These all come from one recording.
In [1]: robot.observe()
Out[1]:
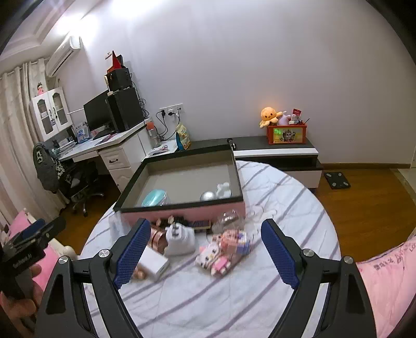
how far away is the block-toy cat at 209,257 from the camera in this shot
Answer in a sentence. Relative to the camera, the block-toy cat at 209,257 sits at a depth of 22.6 centimeters.
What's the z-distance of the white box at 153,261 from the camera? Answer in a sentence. From where the picture was taken, the white box at 153,261 is about 23.4 centimeters away.
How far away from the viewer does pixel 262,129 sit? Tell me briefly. Measured from the camera, pixel 262,129 is 135.5 centimeters away.
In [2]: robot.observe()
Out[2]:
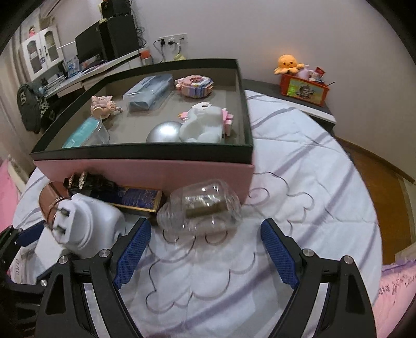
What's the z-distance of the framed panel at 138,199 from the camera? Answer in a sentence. Relative to the camera, the framed panel at 138,199 sits at a depth of 12.3 centimeters.
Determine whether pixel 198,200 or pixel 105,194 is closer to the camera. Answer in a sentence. Checking pixel 198,200 against pixel 105,194, the one with less depth is pixel 198,200.
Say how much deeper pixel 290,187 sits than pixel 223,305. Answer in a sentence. In this image, pixel 290,187 is behind pixel 223,305 by roughly 4.9 centimeters.
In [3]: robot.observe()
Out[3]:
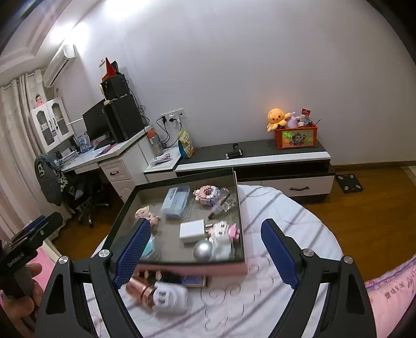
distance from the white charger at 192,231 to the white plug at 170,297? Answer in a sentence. Between the white charger at 192,231 and the white plug at 170,297, the distance is 13.9 centimeters.
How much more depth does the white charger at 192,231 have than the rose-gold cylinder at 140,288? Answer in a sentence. Behind the rose-gold cylinder at 140,288, at a greater camera distance, sits the white charger at 192,231, by 9.8 centimeters.
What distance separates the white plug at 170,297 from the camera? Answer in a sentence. The distance from the camera to the white plug at 170,297 is 17.5 centimeters.
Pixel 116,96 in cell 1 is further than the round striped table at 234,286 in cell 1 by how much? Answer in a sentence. Pixel 116,96 in cell 1 is farther from the camera than the round striped table at 234,286 in cell 1 by 89.0 centimeters.
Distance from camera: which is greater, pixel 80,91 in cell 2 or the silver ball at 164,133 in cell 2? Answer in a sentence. When pixel 80,91 in cell 2 and the silver ball at 164,133 in cell 2 are compared by camera distance, the farther is pixel 80,91 in cell 2.
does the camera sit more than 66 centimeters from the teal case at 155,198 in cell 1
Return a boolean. false
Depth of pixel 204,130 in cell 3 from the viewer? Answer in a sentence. Pixel 204,130 in cell 3 appears at a camera distance of 138.9 centimeters.
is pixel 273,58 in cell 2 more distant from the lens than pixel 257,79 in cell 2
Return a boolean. false
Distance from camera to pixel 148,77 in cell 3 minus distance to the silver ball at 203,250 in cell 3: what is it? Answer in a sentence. The depth of pixel 148,77 in cell 3 exceeds that of the silver ball at 203,250 in cell 3 by 93.9 centimeters.
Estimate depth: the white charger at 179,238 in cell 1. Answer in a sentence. The white charger at 179,238 in cell 1 appears at a camera distance of 24.0 centimeters.
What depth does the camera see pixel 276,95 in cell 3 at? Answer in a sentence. The distance from the camera to pixel 276,95 in cell 3 is 105.4 centimeters.
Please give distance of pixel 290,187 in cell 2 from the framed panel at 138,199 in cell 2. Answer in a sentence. A straight line from pixel 290,187 in cell 2 to the framed panel at 138,199 in cell 2 would be 13.3 centimeters long.
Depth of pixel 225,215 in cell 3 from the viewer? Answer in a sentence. Pixel 225,215 in cell 3 appears at a camera distance of 33.7 centimeters.
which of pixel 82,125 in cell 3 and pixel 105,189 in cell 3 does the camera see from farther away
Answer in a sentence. Comparing how far pixel 82,125 in cell 3 and pixel 105,189 in cell 3 are from the camera, the farther is pixel 105,189 in cell 3.
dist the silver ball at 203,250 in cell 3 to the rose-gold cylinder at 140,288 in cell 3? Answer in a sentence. In the real scene, the silver ball at 203,250 in cell 3 and the rose-gold cylinder at 140,288 in cell 3 are separated by 12.6 centimeters, point to point.
